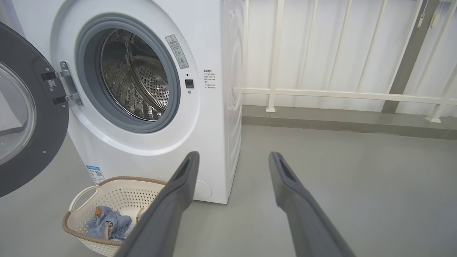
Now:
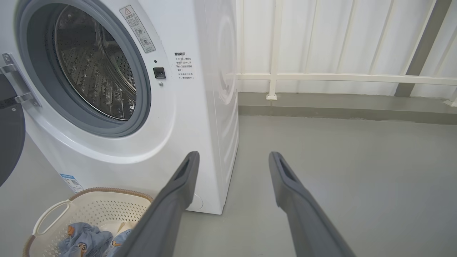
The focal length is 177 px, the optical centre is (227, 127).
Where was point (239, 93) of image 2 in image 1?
[242, 105]
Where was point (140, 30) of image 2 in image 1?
[178, 52]
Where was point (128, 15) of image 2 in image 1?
[171, 41]
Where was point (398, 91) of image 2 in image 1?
[385, 108]
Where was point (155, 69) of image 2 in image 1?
[186, 80]
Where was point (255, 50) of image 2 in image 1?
[257, 68]
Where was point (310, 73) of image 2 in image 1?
[305, 90]
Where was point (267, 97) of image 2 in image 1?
[266, 109]
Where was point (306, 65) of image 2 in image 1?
[301, 82]
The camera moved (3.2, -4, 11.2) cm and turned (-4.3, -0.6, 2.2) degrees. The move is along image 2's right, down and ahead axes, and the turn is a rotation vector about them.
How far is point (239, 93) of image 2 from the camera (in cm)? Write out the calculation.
Same point in image 1: (242, 105)
Lens distortion: small
Corrected for the turn = (242, 105) rotated by (4.3, 0.6, -2.2) degrees = (243, 91)
Disparity in x = 243 - 239 = 4 px, too small to triangulate
Depth by eye ≈ 129.0 cm
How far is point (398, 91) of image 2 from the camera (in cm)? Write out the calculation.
Same point in image 1: (385, 108)
Lens distortion: too large to triangulate
Depth by eye ≈ 113.1 cm
